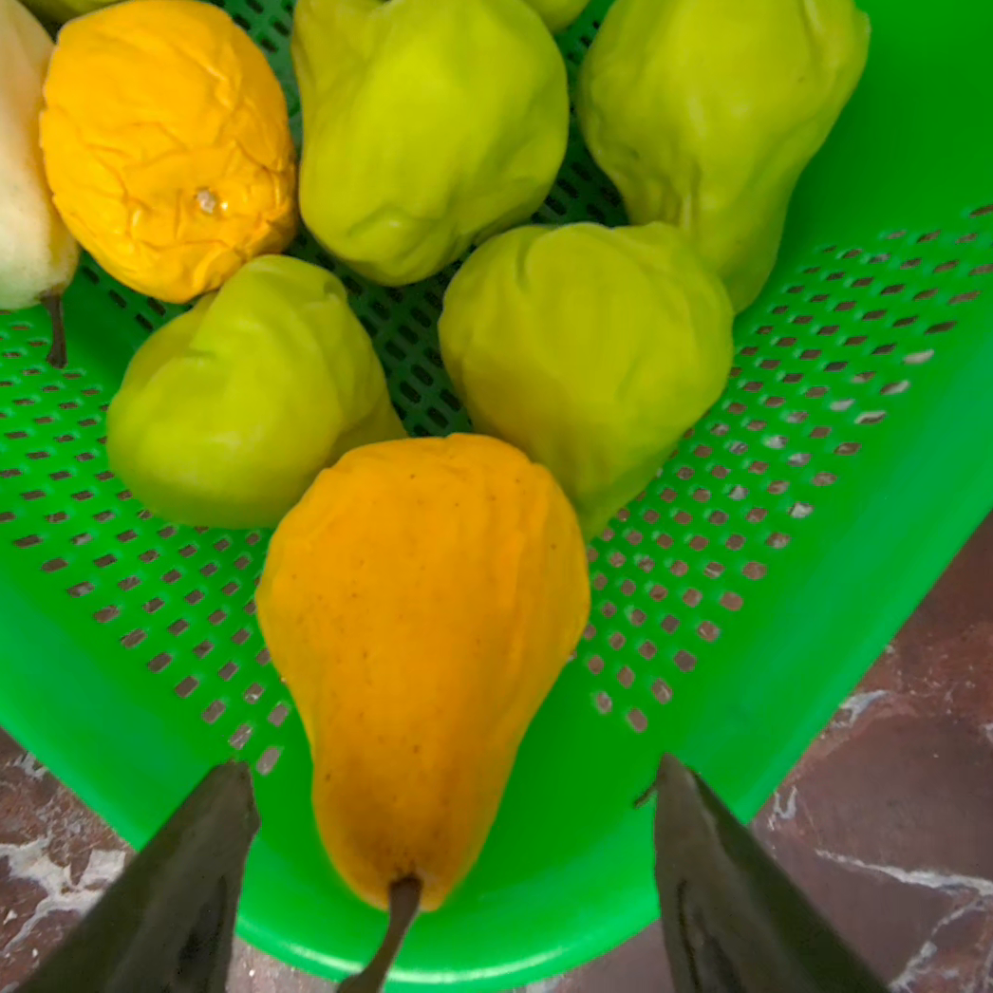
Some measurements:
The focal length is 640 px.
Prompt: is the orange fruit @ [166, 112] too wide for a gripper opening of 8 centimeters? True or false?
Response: False.

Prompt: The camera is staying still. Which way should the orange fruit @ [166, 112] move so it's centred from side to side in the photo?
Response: Right.

